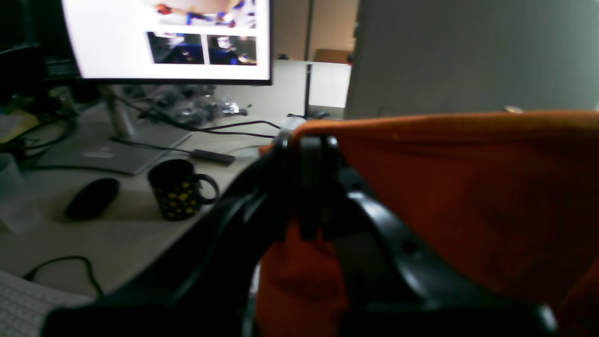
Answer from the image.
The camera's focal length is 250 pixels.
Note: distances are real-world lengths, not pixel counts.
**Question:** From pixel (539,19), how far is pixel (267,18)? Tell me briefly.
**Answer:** My estimate is 64.7 cm.

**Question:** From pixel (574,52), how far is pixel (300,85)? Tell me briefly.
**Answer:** My estimate is 86.5 cm.

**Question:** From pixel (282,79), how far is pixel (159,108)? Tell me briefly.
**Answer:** My estimate is 57.2 cm.

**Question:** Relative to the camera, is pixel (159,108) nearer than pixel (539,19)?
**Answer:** No.

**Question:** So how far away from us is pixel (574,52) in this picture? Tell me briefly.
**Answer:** Close to 62.8 cm.

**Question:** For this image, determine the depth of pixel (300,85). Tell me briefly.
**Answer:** That's 112.7 cm.

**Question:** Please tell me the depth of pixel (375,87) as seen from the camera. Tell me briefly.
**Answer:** Approximately 71.1 cm.

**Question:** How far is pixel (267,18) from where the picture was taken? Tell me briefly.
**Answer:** It's 55.6 cm away.

